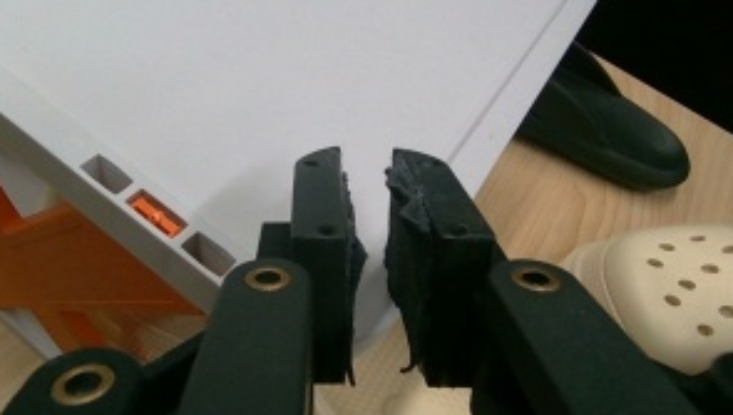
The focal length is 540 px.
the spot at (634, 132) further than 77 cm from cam no
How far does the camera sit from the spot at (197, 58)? 13.2 cm
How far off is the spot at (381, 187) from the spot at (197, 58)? 6.1 cm
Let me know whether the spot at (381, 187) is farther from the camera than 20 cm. no
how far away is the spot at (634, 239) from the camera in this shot 31.4 cm
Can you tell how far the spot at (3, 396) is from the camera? 21.7 cm
